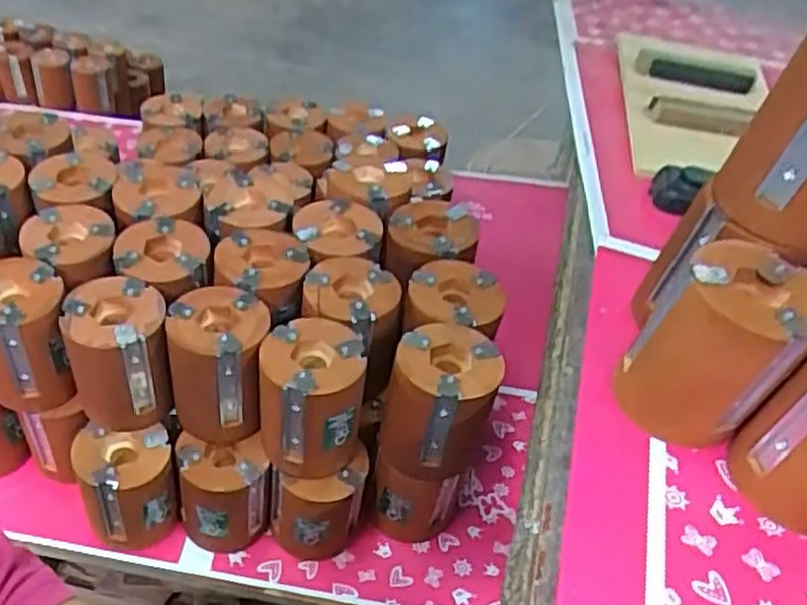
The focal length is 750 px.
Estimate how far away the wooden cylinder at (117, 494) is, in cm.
64.3
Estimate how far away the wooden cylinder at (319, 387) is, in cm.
58.3
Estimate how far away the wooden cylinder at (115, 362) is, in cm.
60.7
